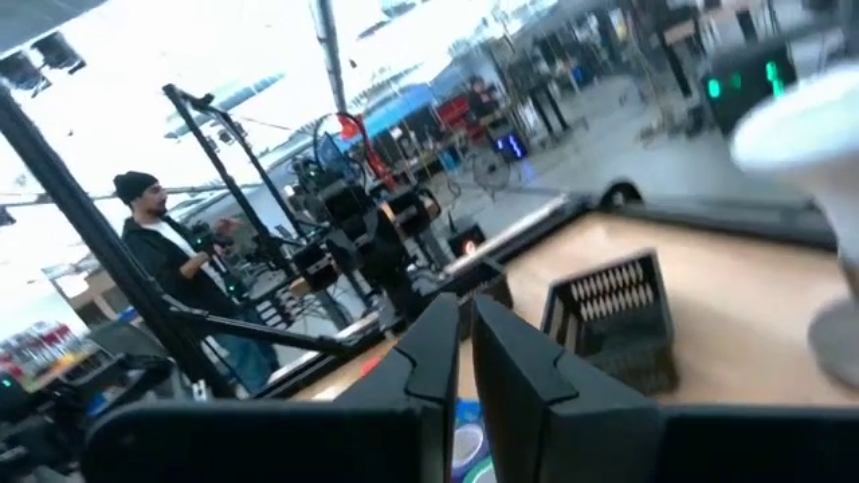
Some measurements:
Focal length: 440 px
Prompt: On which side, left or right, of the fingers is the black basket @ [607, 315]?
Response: Right.

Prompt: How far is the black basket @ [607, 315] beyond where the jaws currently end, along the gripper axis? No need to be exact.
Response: About 31 centimetres.

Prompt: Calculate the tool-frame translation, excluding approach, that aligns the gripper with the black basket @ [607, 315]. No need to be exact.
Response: Right: 18 centimetres, then down: 18 centimetres.

